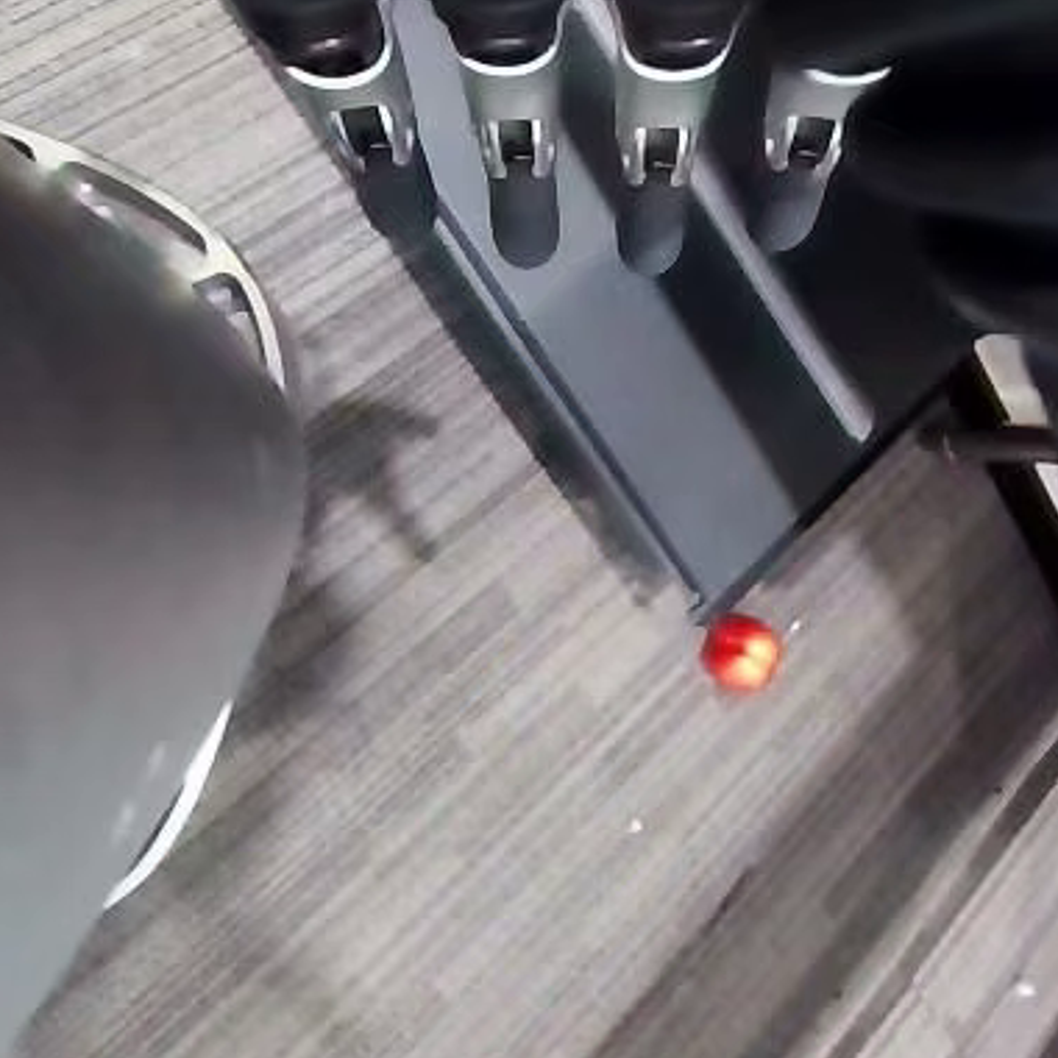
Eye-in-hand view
The breadth of the red ball near (744,650) is about 6 cm.
